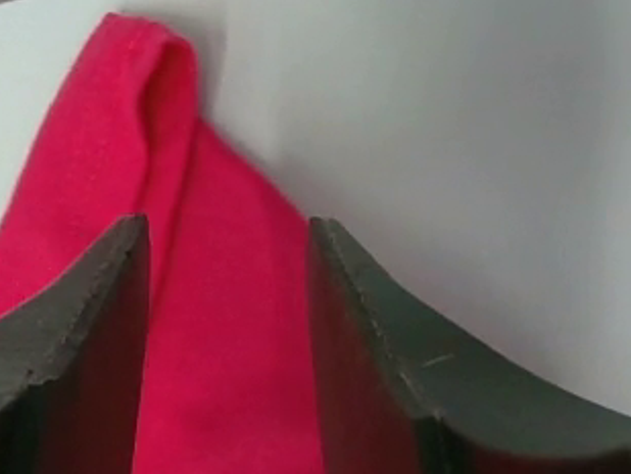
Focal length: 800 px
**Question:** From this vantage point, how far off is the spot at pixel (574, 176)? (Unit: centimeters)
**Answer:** 16.4

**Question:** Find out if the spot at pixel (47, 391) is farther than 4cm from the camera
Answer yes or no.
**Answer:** Yes.

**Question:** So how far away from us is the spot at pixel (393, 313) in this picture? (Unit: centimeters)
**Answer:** 10.1

